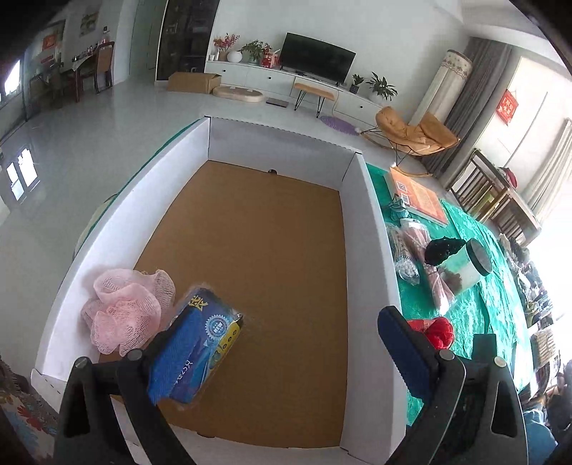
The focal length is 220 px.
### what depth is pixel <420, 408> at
22 cm or so.

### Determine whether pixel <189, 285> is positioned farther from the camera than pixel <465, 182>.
no

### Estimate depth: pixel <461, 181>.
About 202 cm.

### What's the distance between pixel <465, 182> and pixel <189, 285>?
About 293 cm.

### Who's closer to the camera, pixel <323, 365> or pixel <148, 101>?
That would be pixel <323, 365>.

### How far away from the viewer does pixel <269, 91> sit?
That's 229 cm.

